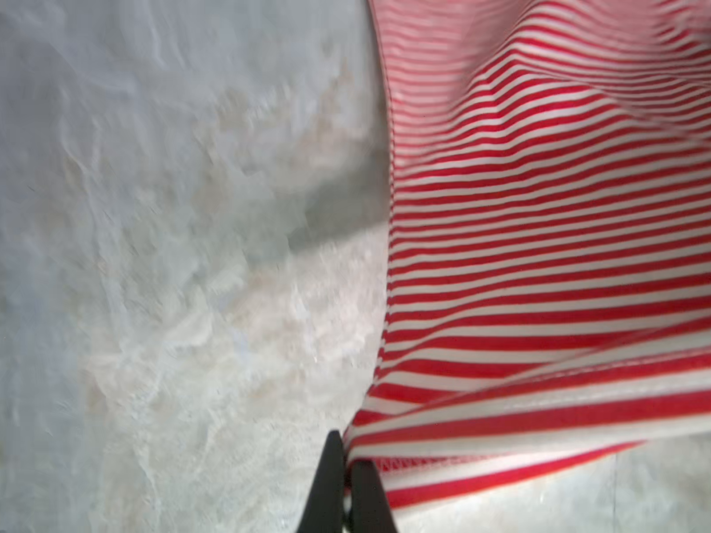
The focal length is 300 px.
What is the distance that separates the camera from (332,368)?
0.216 m

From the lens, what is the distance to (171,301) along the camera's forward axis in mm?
216

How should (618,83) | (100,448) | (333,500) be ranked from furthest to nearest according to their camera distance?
1. (618,83)
2. (100,448)
3. (333,500)

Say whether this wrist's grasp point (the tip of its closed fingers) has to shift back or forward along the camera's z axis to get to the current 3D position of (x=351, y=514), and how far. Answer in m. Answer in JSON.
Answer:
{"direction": "back", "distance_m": 0.031}

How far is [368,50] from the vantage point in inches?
9.53

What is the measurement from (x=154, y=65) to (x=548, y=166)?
310 mm

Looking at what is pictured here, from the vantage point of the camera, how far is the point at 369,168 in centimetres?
23.3

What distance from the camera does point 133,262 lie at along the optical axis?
21.8 centimetres

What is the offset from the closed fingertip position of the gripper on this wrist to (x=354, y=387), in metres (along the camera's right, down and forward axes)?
(0.004, 0.029, 0.123)

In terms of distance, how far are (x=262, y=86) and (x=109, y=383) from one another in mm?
238

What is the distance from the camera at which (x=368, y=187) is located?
231 mm

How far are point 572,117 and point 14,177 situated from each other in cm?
42.2

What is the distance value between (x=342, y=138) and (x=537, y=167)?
5.70 inches

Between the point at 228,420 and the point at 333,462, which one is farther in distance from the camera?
the point at 228,420

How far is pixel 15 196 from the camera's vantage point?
21.9 centimetres

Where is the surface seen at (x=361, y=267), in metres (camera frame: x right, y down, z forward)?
(0.004, 0.001, 0.225)

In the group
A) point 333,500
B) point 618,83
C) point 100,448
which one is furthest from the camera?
point 618,83

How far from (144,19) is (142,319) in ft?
0.735

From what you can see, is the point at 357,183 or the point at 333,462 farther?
the point at 357,183

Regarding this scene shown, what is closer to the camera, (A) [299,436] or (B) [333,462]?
(B) [333,462]

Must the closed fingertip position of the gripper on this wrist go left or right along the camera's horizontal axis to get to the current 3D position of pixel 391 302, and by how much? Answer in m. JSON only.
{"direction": "right", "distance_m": 0.030}

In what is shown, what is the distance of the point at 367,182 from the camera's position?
23.1cm

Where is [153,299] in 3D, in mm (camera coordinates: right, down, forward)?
(-150, 23, 216)

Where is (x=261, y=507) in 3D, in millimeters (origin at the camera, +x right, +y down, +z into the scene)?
(-66, 158, 205)

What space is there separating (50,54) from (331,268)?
0.276 m

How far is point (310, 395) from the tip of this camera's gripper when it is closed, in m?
0.129

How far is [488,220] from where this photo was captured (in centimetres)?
21.9
